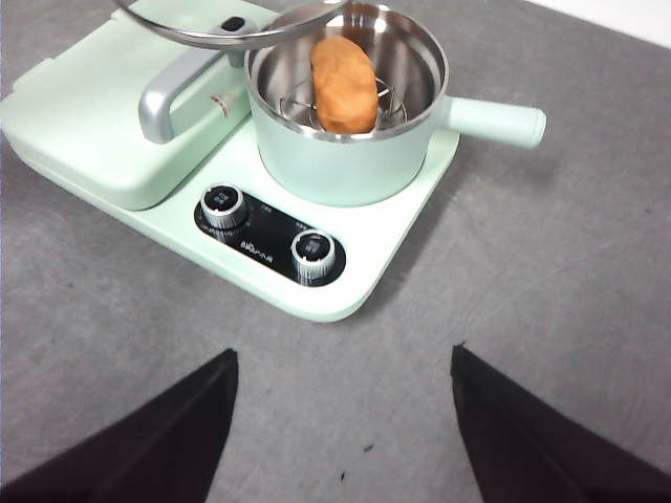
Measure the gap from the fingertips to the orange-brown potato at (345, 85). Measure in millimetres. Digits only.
279
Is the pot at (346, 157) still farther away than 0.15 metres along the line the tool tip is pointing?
Yes.
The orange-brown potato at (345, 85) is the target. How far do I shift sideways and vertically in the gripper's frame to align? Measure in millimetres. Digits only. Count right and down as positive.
[1, -59]
